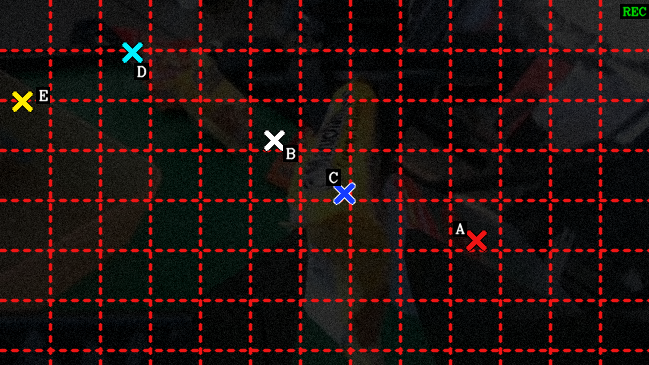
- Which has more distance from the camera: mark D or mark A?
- Mark A.
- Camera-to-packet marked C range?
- 11.5 centimetres.
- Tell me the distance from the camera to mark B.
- 50.6 centimetres.
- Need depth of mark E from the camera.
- 24.1 centimetres.
